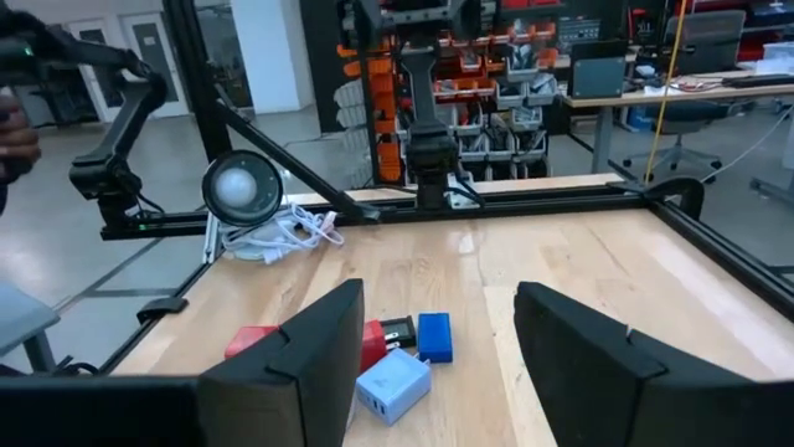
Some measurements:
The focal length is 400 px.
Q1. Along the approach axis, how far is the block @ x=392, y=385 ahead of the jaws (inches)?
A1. 7.2 inches

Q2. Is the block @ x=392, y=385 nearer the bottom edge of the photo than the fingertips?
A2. yes

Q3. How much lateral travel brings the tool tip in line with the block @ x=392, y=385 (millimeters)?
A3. 16 millimeters to the left

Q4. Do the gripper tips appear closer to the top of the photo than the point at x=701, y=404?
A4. yes

